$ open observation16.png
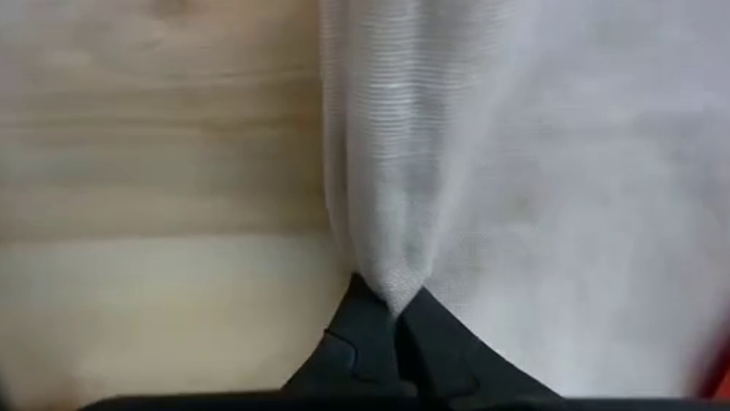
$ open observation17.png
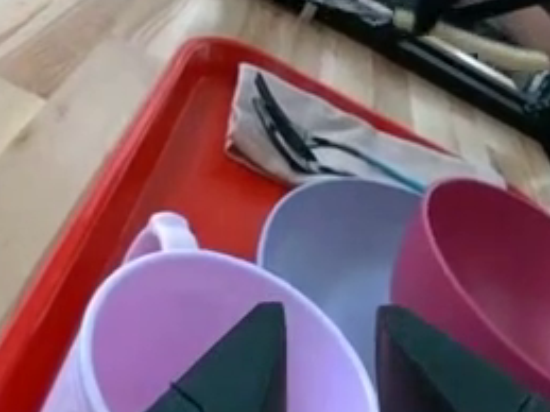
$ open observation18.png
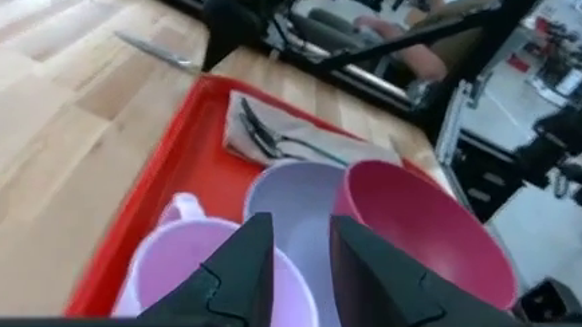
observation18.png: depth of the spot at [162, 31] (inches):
24.3
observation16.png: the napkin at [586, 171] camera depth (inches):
4.0
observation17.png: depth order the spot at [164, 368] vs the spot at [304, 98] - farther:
spot at [304, 98]
